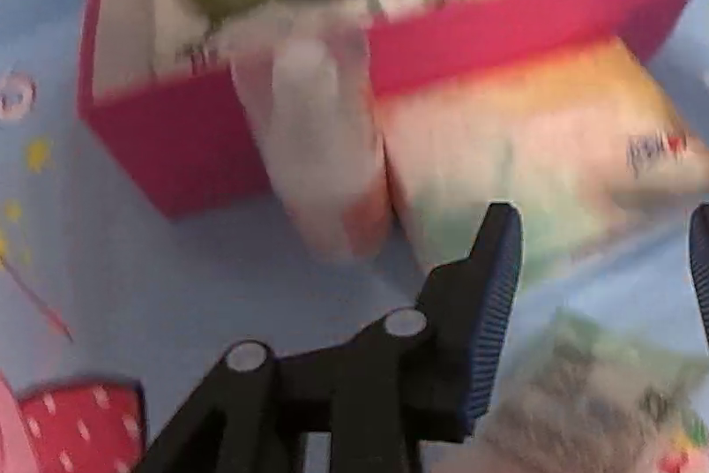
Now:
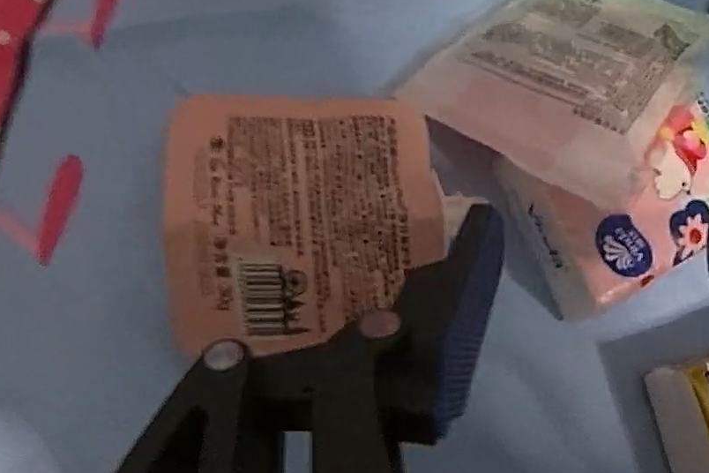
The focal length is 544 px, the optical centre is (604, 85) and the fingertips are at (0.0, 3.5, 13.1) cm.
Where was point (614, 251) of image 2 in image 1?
out of view
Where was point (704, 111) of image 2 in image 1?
[685, 425]
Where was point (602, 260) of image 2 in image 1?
out of view
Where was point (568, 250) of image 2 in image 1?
out of view
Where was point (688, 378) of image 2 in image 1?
out of view
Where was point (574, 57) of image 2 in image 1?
[561, 446]
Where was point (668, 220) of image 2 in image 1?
out of view
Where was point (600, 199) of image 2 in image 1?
out of view
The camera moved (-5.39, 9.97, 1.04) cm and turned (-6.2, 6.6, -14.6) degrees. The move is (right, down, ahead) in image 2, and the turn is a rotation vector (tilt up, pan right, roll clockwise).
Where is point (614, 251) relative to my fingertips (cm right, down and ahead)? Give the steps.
In image 1: out of view, so can't triangulate
Depth by eye ≈ 13.5 cm
Right of the camera ≈ 0.2 cm
Down from the camera ≈ 4.3 cm
Offset = (right, down, depth) - fingertips = (0.2, 4.3, 13.5) - (0.0, 3.5, 13.1) = (0.2, 0.8, 0.4) cm
Would the fingertips close on that exact spot? yes
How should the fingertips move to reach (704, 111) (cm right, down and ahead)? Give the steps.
In image 1: (685, 425)
Lens distortion: too large to triangulate
Depth by eye ≈ 17.7 cm
Right of the camera = (x - centre x) × depth / focal length = (704 - 604) × 17.7 / 544 = 3.3 cm
Down from the camera = (y - centre y) × depth / focal length = (111 - 85) × 17.7 / 544 = 0.8 cm
Offset = (right, down, depth) - fingertips = (3.3, 0.8, 17.7) - (0.0, 3.5, 13.1) = (3.3, -2.7, 4.6) cm
Would the fingertips close on that exact spot? no
